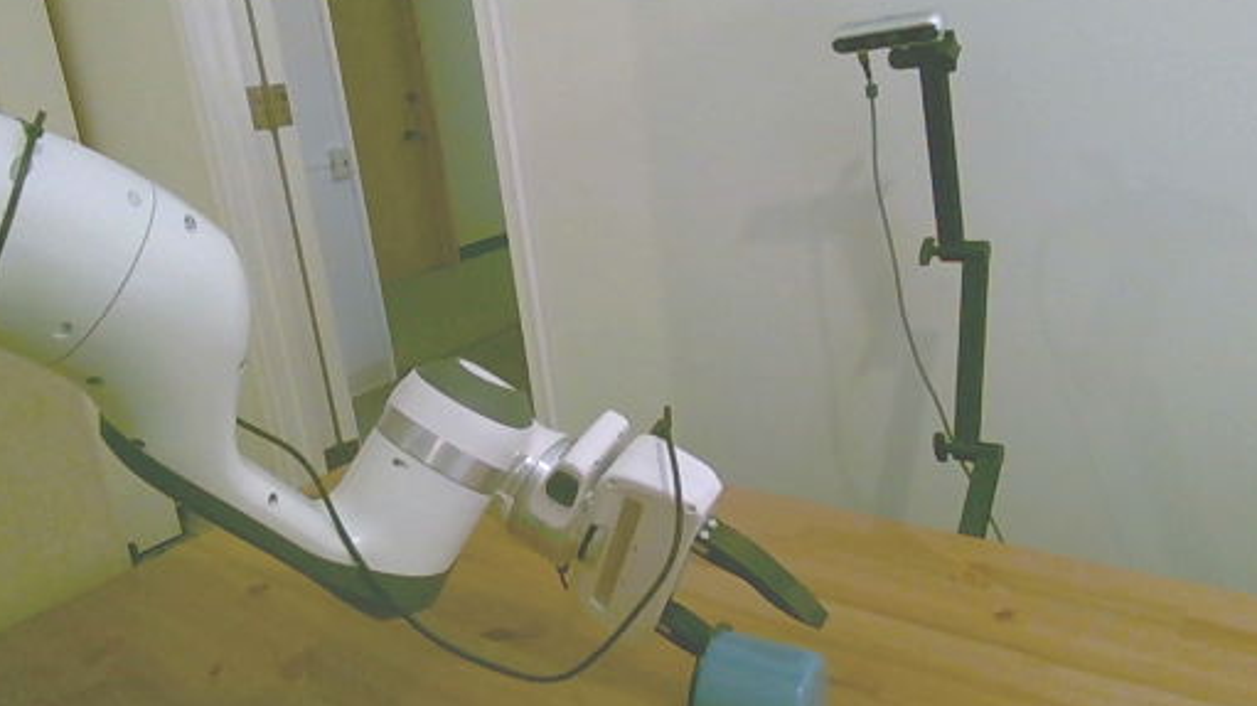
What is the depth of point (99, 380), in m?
0.492
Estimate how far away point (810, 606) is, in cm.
64.3
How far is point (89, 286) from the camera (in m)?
0.459
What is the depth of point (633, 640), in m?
0.751
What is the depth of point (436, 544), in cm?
63.2
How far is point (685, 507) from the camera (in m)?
0.633
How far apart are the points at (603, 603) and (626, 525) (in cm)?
10.3
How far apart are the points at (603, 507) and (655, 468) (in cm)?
5.7
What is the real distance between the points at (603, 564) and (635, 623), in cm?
5.6
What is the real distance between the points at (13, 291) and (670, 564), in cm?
43.8
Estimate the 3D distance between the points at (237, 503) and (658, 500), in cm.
26.5
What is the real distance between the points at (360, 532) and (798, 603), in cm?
29.1
